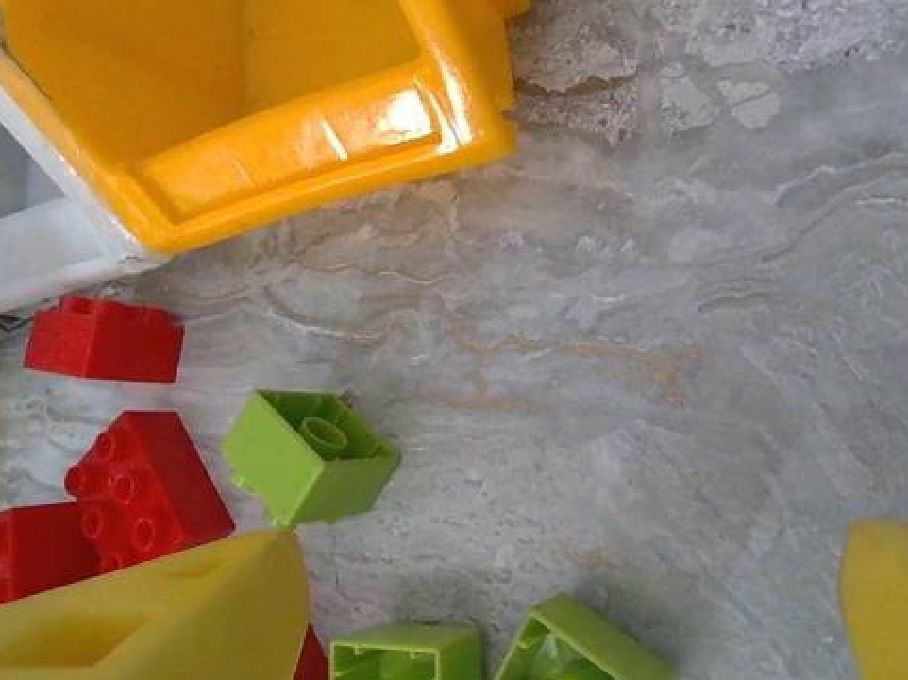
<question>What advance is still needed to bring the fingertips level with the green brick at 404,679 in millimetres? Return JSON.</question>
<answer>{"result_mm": 47}</answer>
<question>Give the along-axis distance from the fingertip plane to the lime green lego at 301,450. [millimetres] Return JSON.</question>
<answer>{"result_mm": 78}</answer>
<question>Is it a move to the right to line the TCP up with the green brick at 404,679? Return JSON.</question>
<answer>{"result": false}</answer>
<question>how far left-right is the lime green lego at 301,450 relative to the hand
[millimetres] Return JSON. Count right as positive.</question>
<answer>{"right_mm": -66}</answer>
